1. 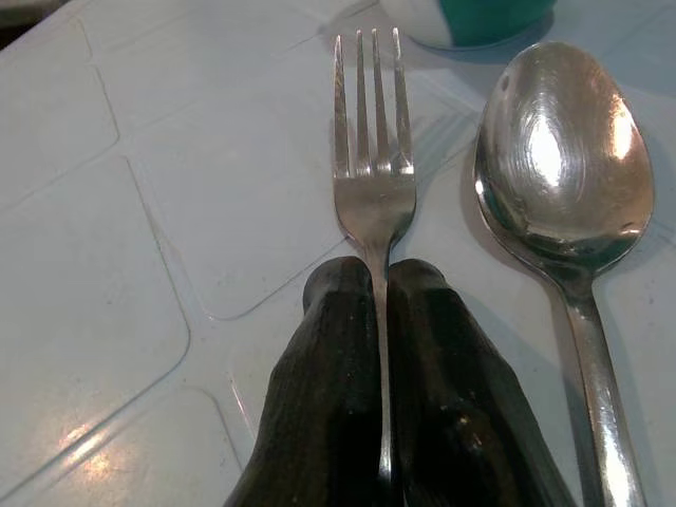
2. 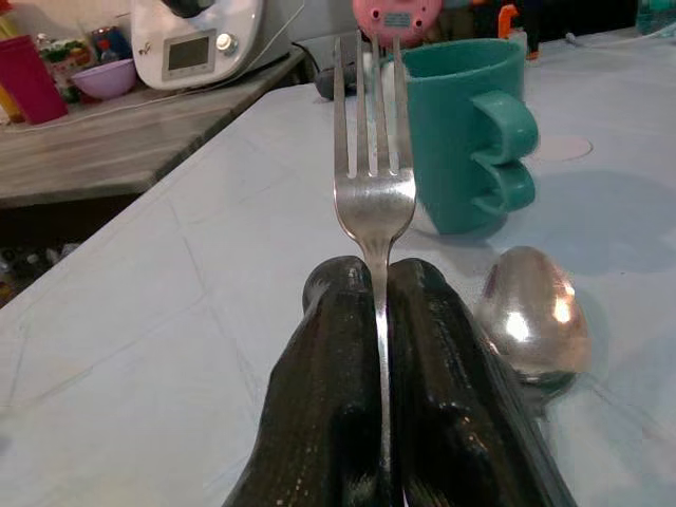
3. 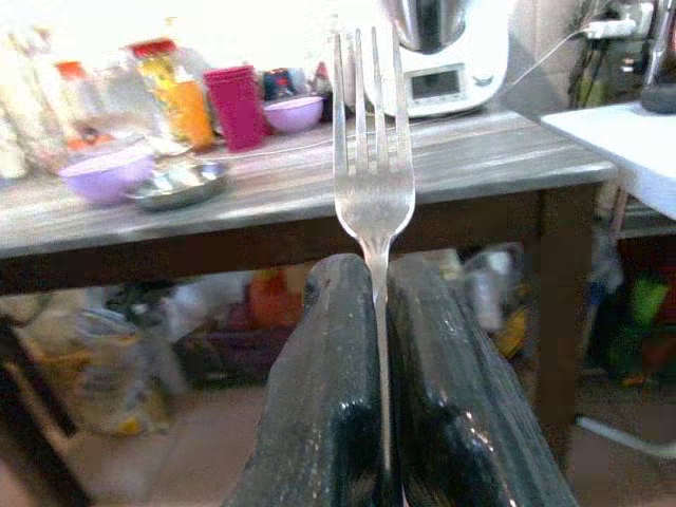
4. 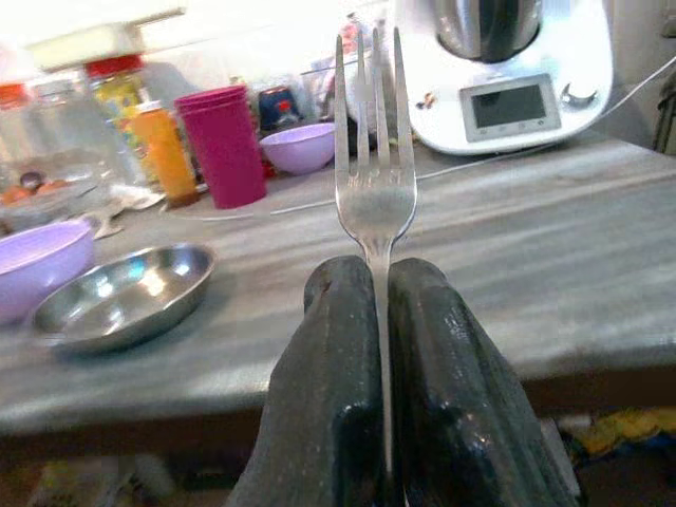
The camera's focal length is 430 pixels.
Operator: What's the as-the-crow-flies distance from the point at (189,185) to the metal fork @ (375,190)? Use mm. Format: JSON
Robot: {"estimate_mm": 628}
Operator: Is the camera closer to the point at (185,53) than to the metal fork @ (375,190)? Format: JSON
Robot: {"estimate": false}
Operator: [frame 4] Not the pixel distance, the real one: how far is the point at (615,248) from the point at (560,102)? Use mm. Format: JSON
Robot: {"estimate_mm": 310}
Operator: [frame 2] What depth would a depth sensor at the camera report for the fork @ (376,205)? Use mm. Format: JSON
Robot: {"estimate_mm": 117}
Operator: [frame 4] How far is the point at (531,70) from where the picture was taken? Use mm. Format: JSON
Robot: {"estimate_mm": 583}
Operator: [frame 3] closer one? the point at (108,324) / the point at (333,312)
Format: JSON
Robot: {"estimate": "point at (333,312)"}
